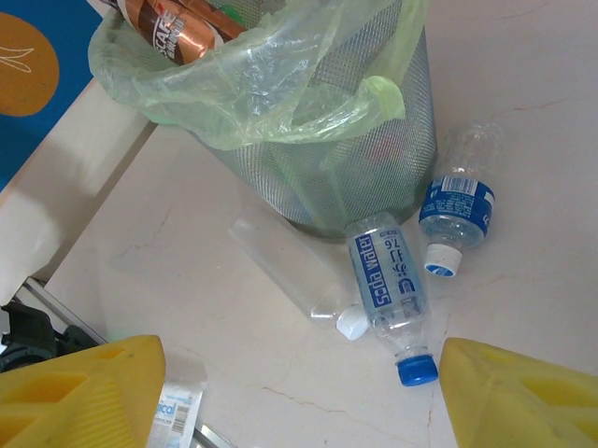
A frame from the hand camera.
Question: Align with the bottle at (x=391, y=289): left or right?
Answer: Right

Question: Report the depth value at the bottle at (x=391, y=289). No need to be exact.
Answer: 13 in

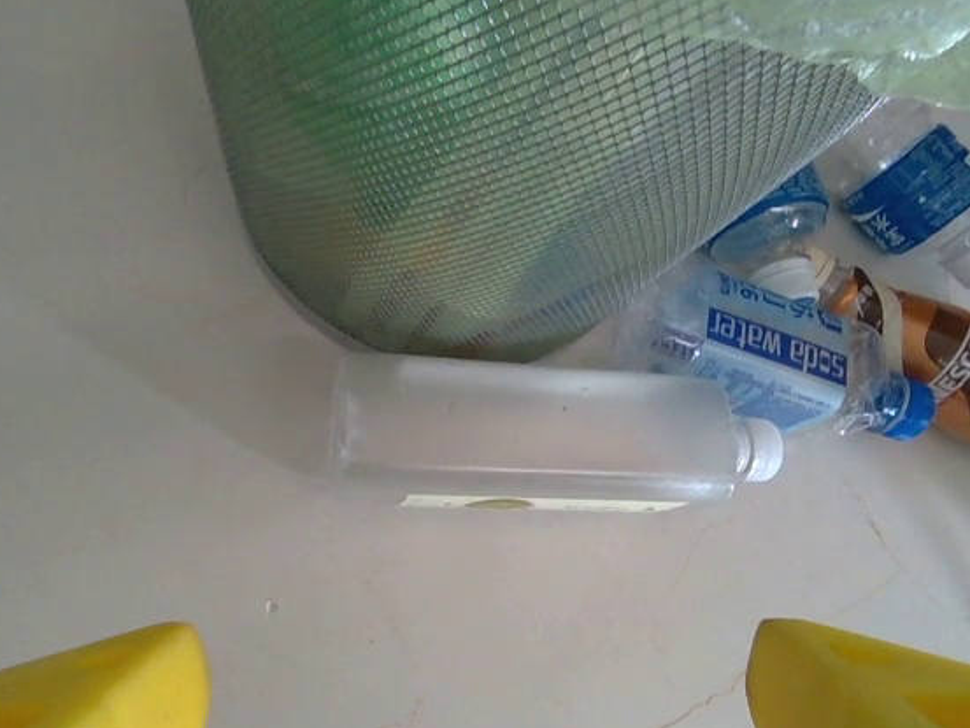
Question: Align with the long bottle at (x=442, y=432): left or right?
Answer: Left

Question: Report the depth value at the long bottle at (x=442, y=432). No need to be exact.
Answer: 11 in

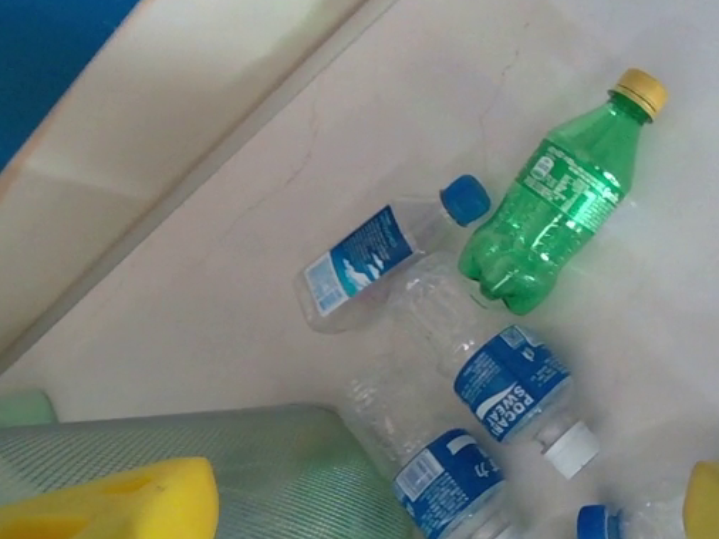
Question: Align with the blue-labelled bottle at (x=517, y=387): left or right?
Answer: Right

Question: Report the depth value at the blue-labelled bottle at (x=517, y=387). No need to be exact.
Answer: 13 in

